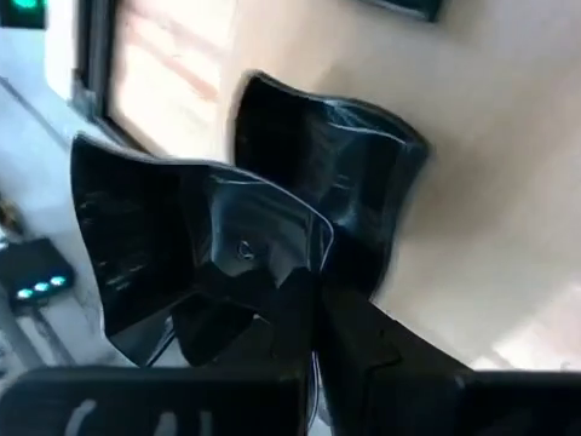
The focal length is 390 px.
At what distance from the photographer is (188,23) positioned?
43.3 cm

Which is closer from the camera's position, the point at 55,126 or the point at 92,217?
the point at 92,217

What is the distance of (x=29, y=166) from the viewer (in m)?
2.708

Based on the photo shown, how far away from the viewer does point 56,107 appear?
224.1cm

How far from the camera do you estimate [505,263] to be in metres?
0.162

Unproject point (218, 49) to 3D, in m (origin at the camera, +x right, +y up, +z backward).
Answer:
(-0.077, 0.181, -0.419)

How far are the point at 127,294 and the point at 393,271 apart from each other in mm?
124

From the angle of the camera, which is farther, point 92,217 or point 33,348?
point 33,348

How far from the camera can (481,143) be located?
156mm

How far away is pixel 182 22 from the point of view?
0.438 meters

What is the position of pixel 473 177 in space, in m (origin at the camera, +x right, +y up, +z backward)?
(0.075, 0.017, -0.161)

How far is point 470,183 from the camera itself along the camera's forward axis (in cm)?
16.3

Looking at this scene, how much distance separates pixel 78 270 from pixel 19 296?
38.1cm

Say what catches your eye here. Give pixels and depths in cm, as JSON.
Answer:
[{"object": "like plate", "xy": [346, 170], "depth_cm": 16.5}, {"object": "black wavy-rimmed mini plate", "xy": [183, 242], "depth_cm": 15.9}]

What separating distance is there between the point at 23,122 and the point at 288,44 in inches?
118.56

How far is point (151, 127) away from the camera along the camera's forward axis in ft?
1.721

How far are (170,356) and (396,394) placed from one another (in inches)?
4.66

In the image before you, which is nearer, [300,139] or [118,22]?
[300,139]
